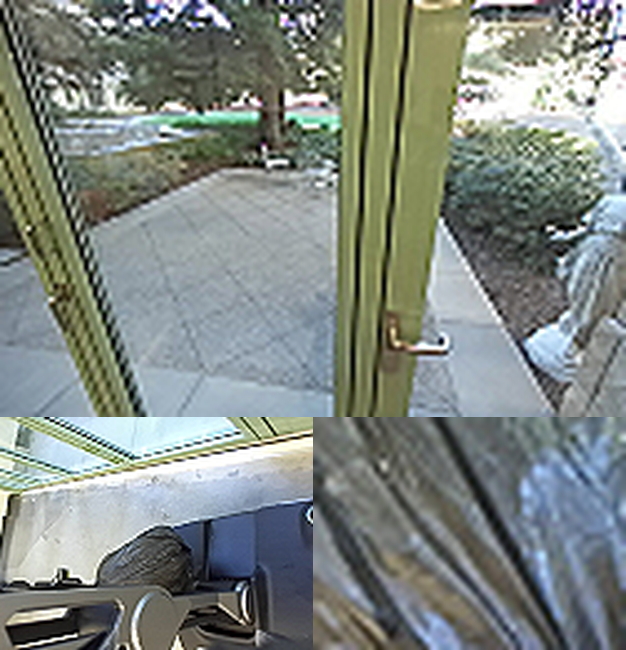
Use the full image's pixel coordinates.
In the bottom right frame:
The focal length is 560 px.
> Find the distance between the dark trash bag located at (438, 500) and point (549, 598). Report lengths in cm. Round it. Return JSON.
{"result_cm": 4}
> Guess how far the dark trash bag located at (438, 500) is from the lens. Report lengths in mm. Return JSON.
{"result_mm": 134}
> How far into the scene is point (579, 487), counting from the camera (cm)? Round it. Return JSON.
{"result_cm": 13}
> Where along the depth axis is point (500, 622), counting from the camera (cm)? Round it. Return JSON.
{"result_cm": 12}
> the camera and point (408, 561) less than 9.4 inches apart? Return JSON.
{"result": true}
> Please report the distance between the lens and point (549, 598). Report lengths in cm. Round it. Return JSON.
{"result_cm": 12}
